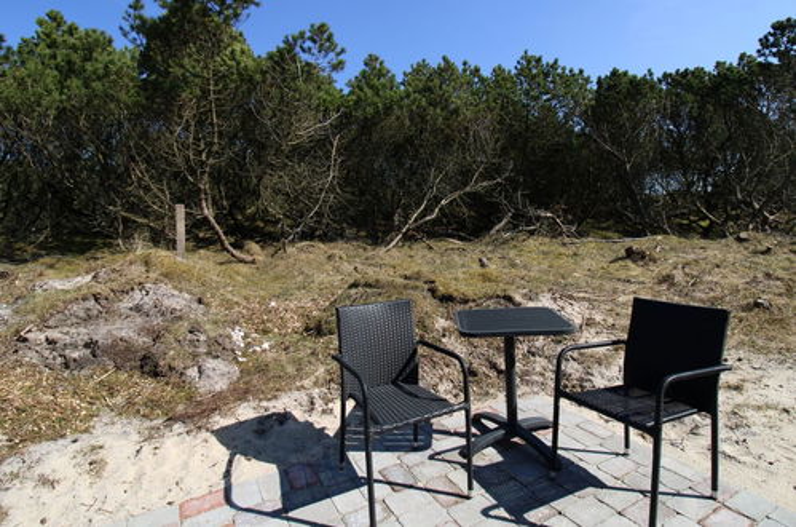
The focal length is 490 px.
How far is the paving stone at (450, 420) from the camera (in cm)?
317.2
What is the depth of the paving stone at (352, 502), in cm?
235.9
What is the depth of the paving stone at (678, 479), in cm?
246.4
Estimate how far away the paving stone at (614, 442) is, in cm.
285.4
